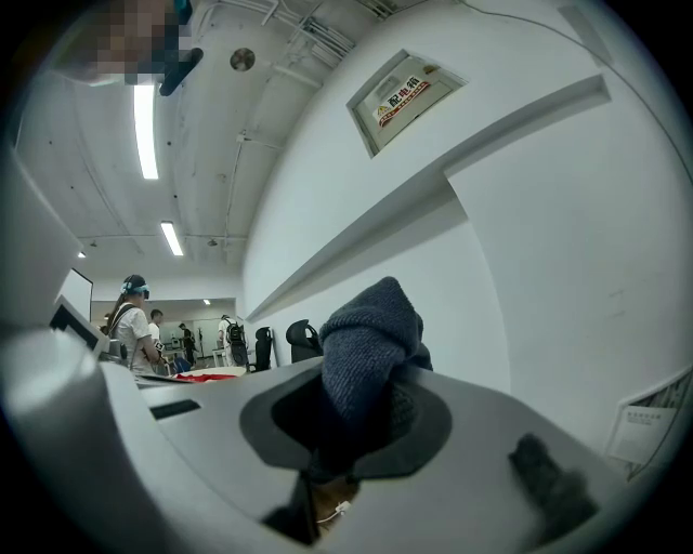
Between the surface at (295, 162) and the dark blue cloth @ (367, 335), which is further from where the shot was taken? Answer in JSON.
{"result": "surface at (295, 162)"}
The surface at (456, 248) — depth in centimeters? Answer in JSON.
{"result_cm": 49.7}
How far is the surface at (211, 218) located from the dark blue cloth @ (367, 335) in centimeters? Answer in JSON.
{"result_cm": 343.8}
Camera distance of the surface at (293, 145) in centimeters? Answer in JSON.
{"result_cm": 123.1}
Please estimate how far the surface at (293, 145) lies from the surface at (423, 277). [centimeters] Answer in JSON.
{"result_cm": 158.9}
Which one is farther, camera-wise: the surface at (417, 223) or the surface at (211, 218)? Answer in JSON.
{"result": "surface at (211, 218)"}
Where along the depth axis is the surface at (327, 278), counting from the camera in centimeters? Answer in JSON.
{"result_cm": 108.9}
